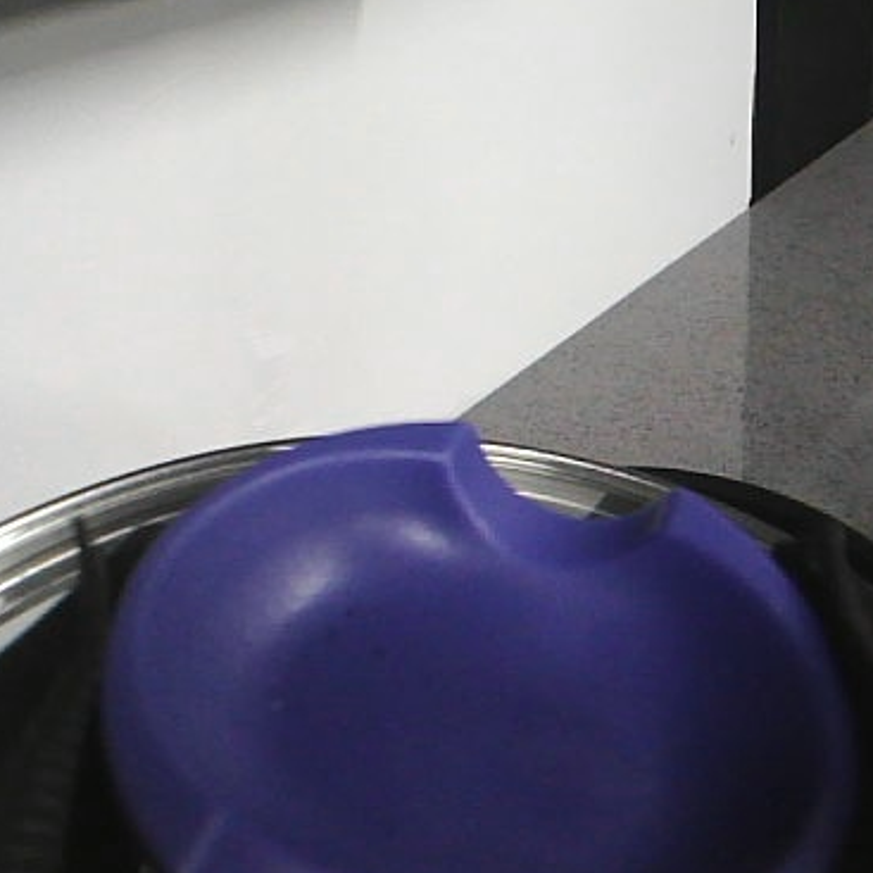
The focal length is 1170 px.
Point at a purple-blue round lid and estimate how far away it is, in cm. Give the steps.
Pixel: (398, 681)
Edges: (108, 662), (831, 662)
Apparent size = 831 − 108 = 723 px
Real size ≈ 5.2 cm
Depth = focal length × real size / apparent size = 1170 × 5.2 / 723 = 8.4 cm
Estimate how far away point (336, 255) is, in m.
0.572
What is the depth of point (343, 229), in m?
0.572
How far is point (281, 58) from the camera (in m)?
0.515
